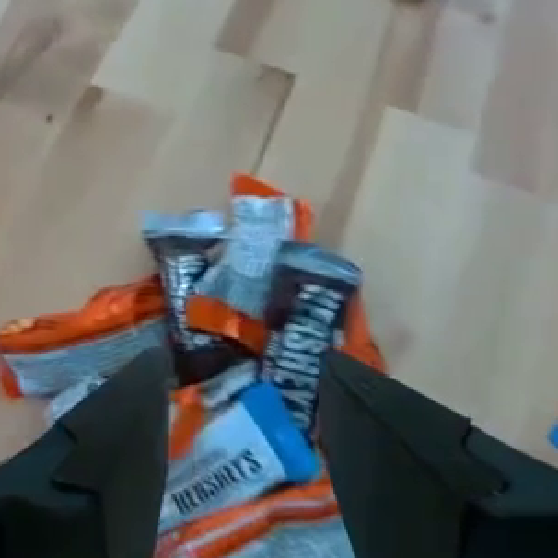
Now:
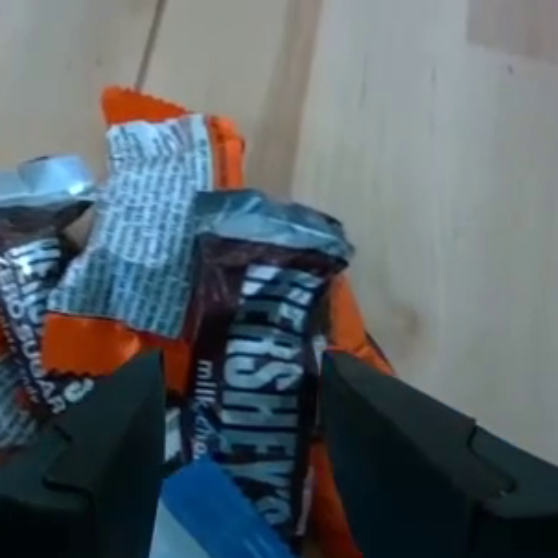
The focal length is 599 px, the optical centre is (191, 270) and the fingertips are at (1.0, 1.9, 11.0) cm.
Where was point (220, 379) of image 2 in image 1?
[281, 342]
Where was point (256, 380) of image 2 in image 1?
[301, 346]
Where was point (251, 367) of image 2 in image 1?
[298, 339]
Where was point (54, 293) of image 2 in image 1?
[197, 284]
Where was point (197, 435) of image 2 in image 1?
[264, 371]
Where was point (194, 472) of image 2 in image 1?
[260, 390]
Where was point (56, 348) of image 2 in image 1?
[193, 314]
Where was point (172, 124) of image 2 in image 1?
[272, 200]
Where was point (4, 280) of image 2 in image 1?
[171, 274]
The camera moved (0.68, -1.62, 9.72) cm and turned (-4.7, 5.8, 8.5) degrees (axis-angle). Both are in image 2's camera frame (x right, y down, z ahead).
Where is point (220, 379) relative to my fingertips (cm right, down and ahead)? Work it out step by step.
In image 1: (281, 342)
Lens distortion: small
With the camera's turn undone = (281, 342) rotated by (4.7, -5.8, -8.5) degrees = (225, 283)
Shift in y = 283 − 379 = -96 px
Pixels from centre = 283 − 270 = 13 px
Depth = (focal length × move down − pixels from centre × move ahead) / shift = (599 × (-1.62) − 13 × 9.72) / (-96) = (-970.38 − 126.36) / (-96) = -1096.74 / (-96) = 11.4 cm
Right of the camera = (x − centre x) × depth / focal length = (220 − 191) × 11.4 / 599 = 0.6 cm
Down from the camera = (y − centre y) × depth / focal length = (379 − 270) × 11.4 / 599 = 2.1 cm
Offset = (right, down, depth) − fingertips = (0.6, 2.1, 11.4) − (1.0, 1.9, 11.0) = (-0.4, 0.2, 0.4) cm
Would closing now pinch that exact spot? yes
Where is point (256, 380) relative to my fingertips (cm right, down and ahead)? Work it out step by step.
In image 1: (301, 346)
Lens distortion: small
With the camera's turn undone = (301, 346) rotated by (4.7, -5.8, -8.5) degrees = (245, 284)
Shift in y = 284 − 380 = -96 px
Pixels from centre = 284 − 270 = 14 px
Depth = (focal length × move down − pixels from centre × move ahead) / shift = (599 × (-1.62) − 14 × 9.72) / (-96) = (-970.38 − 136.08) / (-96) = -1106.46 / (-96) = 11.5 cm
Right of the camera = (x − centre x) × depth / focal length = (256 − 191) × 11.5 / 599 = 1.2 cm
Down from the camera = (y − centre y) × depth / focal length = (380 − 270) × 11.5 / 599 = 2.1 cm
Offset = (right, down, depth) − fingertips = (1.2, 2.1, 11.5) − (1.0, 1.9, 11.0) = (0.2, 0.2, 0.5) cm
Would closing now pinch that exact spot? maybe
